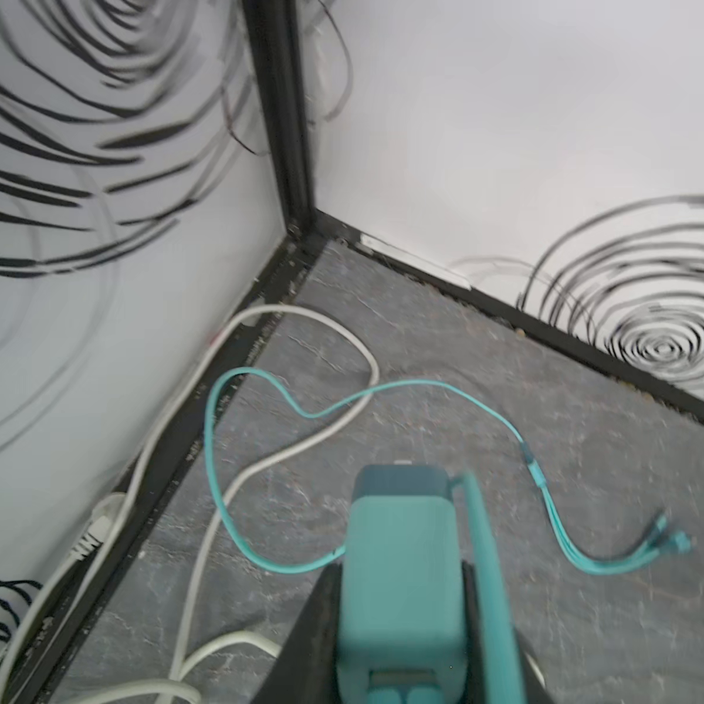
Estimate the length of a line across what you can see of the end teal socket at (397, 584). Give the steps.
Physical span ≈ 2.5 cm
Endpoints: (342, 584), (462, 584)
Apparent span = 462 - 342 = 120 px
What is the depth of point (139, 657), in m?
0.291
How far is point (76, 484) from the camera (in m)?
0.317
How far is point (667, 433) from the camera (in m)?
0.416
